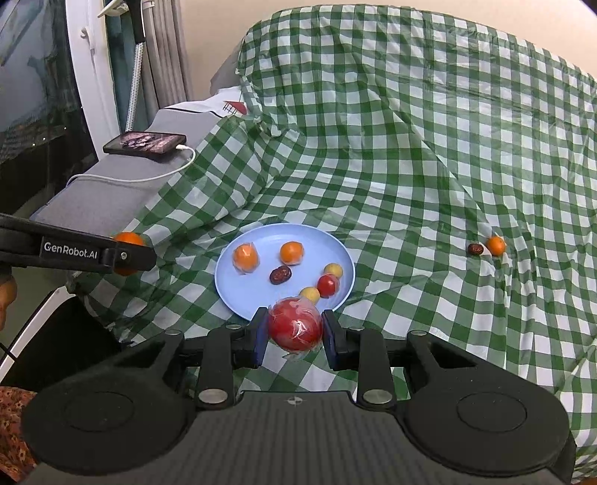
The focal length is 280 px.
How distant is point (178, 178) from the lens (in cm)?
41.6

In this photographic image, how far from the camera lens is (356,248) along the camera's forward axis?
44.9 cm

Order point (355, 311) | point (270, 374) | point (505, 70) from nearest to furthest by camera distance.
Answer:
1. point (270, 374)
2. point (355, 311)
3. point (505, 70)

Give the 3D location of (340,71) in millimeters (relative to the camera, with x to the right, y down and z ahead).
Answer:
(107, -436, 578)

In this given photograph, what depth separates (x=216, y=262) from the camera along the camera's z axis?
1.392 ft

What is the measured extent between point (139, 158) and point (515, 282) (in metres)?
0.664

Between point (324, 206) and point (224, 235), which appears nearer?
point (224, 235)

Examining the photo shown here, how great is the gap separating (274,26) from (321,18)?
13.0 centimetres

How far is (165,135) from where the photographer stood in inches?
16.92

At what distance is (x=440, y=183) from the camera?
0.500 m

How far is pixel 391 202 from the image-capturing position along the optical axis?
543mm

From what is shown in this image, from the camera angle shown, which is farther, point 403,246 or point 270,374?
point 403,246

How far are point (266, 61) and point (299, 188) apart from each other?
380 millimetres

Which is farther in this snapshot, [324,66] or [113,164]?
[324,66]

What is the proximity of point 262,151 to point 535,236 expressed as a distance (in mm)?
642

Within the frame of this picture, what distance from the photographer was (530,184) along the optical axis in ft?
1.544

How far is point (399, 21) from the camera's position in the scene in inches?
18.85

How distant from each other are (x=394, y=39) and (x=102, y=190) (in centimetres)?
69.4

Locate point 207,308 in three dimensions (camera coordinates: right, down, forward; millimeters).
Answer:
(-121, 79, 360)

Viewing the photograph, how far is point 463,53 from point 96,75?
3.996ft

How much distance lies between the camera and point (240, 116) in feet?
1.790

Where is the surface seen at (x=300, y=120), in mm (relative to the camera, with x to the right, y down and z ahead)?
(10, -329, 658)

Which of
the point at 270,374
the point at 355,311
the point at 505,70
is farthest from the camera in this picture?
the point at 505,70
